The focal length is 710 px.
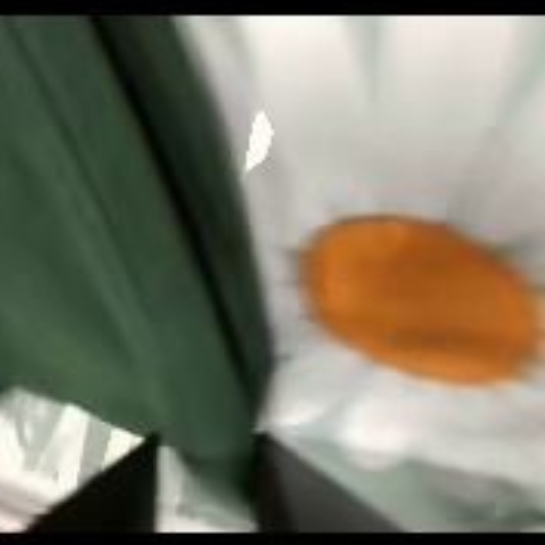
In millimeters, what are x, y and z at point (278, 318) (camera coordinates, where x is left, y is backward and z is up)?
(-1, -134, -9)

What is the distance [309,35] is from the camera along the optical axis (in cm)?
8.5

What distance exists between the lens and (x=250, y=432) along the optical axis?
0.160 metres

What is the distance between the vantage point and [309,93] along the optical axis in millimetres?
91

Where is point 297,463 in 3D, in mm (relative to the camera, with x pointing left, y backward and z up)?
(-6, -166, -45)

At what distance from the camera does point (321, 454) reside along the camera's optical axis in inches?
6.78

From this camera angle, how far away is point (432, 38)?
0.082 metres

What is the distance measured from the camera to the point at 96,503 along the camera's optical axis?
137 mm

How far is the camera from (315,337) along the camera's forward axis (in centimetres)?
13.5

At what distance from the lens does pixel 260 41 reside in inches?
3.42

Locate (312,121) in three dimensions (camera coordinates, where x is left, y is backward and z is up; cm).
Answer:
(-0.5, -9.3, 1.9)

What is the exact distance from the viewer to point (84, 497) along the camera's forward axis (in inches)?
5.50
